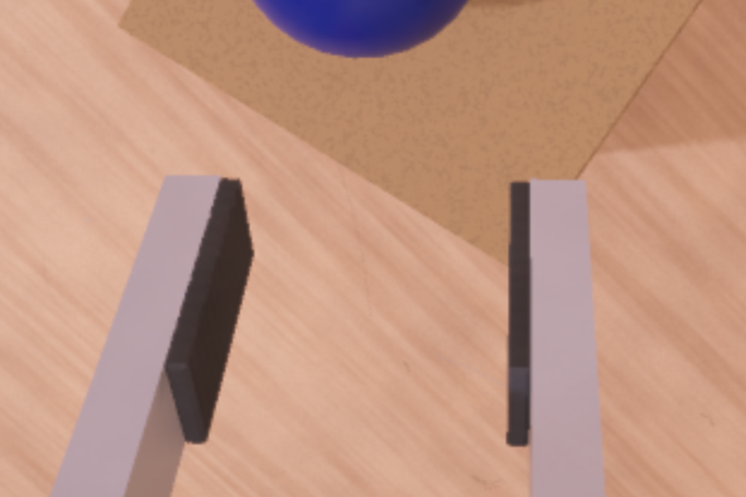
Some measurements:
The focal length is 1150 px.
State whether the spot at pixel (334,296) appears left or right of the gripper.
left
What's the approach-axis offset to the spot at pixel (334,296) from the fingertips in meters? Just the number.
0.107
